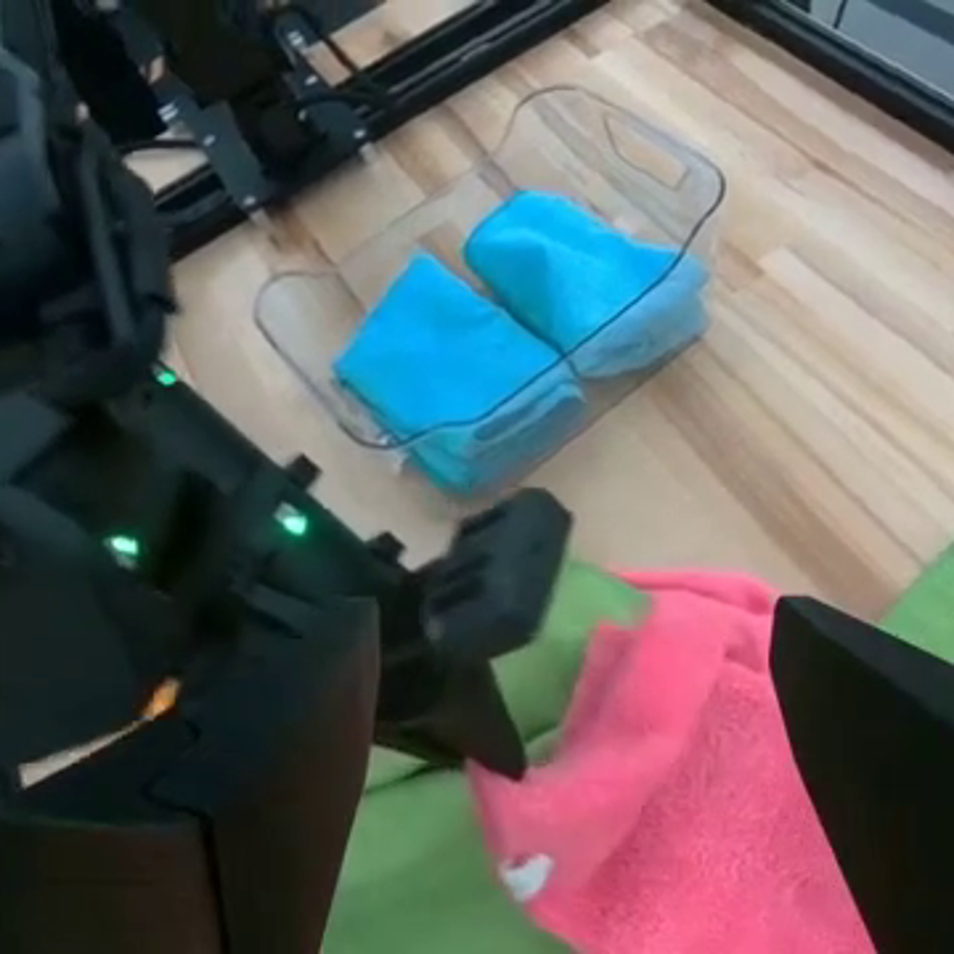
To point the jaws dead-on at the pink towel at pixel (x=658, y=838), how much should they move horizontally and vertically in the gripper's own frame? 0.058 metres right, 0.229 metres down
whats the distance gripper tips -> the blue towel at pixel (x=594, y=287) 0.435 metres
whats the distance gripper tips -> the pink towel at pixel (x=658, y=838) 0.315 metres
